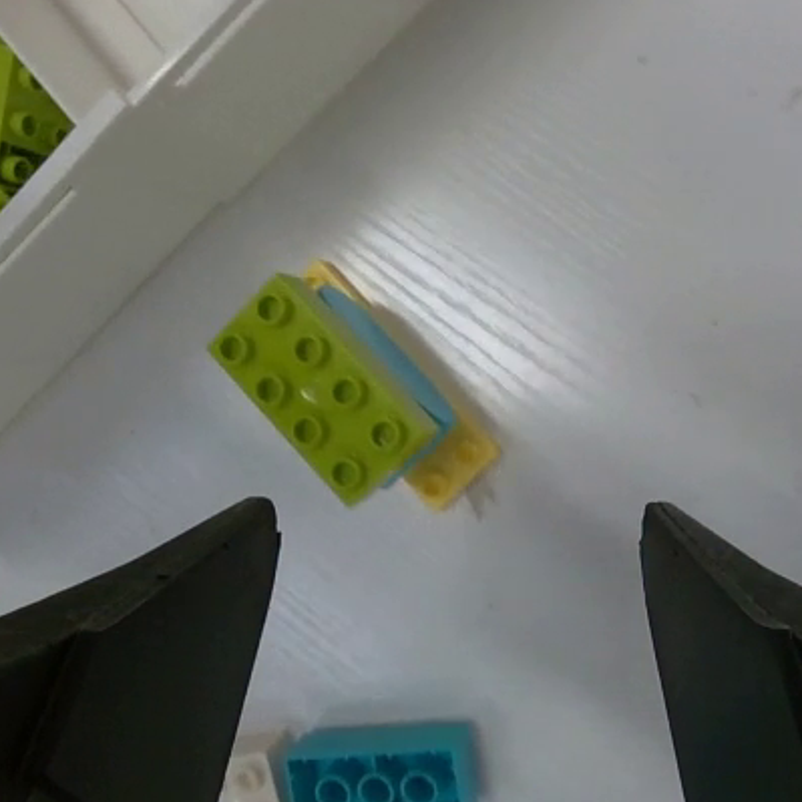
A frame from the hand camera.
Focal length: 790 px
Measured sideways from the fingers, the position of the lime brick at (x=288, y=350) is 0.050 m left.
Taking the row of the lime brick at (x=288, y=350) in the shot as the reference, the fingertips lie below it.
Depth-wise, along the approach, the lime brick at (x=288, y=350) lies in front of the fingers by 0.076 m.
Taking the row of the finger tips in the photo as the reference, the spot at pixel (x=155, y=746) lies below it.
